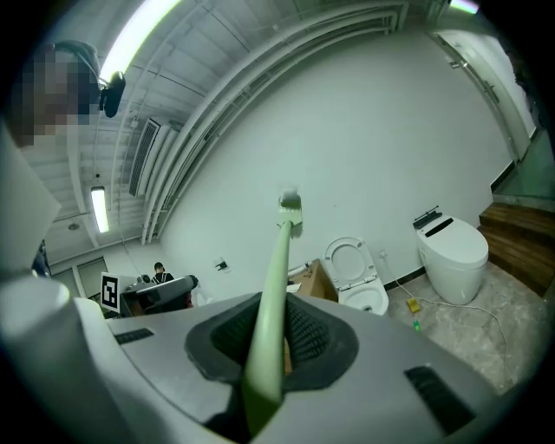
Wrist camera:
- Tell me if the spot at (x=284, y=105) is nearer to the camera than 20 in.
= no
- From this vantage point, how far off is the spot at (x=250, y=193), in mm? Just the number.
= 1442
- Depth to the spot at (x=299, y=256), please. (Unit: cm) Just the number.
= 133.4
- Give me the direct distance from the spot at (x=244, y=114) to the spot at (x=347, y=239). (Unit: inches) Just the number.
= 68.4
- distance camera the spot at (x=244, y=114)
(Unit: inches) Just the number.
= 49.6
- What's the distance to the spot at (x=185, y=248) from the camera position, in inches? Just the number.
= 88.7
